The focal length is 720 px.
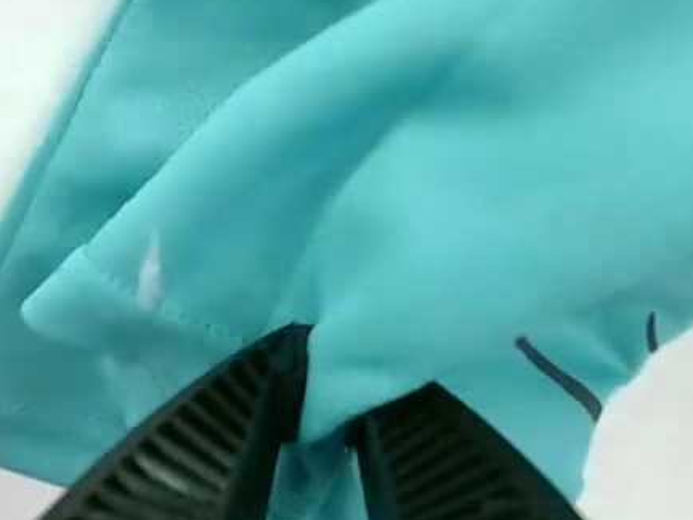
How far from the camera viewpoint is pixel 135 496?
89 millimetres

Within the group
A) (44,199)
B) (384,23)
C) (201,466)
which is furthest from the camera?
(44,199)

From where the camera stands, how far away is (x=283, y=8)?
0.440 feet

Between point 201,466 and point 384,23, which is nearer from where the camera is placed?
point 201,466

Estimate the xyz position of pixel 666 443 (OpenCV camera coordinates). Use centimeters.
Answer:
(8.0, 4.6, 18.2)

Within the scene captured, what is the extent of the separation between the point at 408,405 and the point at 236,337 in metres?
0.045

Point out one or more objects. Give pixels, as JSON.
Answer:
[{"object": "teal shirt", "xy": [486, 150]}]

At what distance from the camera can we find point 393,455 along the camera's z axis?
100 millimetres

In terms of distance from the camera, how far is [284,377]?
11.7 centimetres

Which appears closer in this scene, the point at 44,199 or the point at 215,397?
the point at 215,397

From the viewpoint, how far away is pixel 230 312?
0.141m

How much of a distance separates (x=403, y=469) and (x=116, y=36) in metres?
0.094

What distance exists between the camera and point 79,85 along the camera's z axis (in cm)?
13.9

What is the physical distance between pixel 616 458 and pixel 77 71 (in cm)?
15.4

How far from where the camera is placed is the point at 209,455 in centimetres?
9.7

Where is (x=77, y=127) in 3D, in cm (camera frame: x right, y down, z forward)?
(-5.1, -2.5, 13.9)

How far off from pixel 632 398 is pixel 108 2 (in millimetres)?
146

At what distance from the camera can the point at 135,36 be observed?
13.5cm
